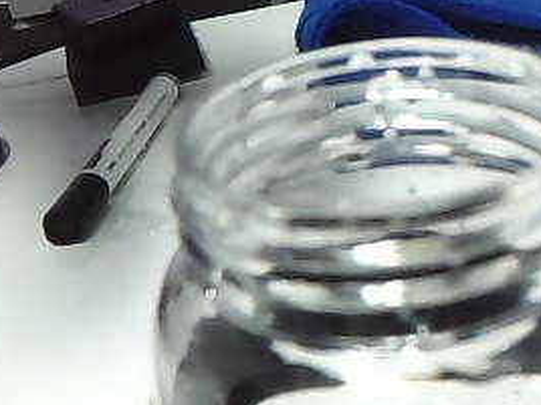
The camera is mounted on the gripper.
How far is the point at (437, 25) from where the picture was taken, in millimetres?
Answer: 404 millimetres
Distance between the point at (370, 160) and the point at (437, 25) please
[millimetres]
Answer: 328 millimetres
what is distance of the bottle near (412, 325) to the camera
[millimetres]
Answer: 68 millimetres
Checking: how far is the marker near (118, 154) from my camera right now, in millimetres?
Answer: 394 millimetres
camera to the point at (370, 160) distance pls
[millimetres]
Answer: 92 millimetres
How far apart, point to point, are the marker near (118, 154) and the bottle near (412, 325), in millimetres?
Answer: 335 millimetres
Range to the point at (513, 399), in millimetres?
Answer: 71 millimetres
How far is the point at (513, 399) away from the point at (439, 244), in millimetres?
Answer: 15 millimetres
